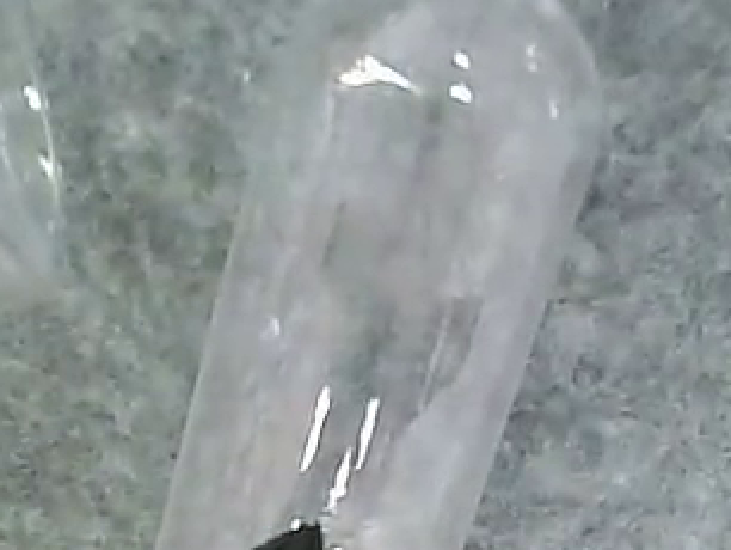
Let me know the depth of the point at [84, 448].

About 16.8 cm.

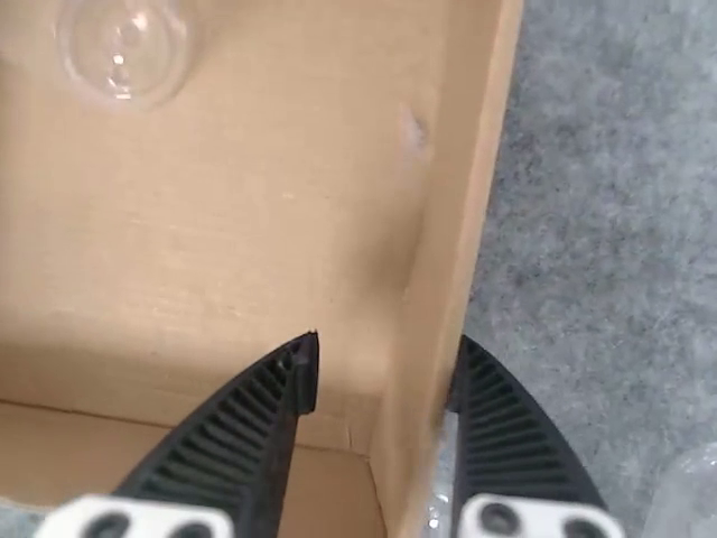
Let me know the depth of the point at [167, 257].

About 17.4 cm.

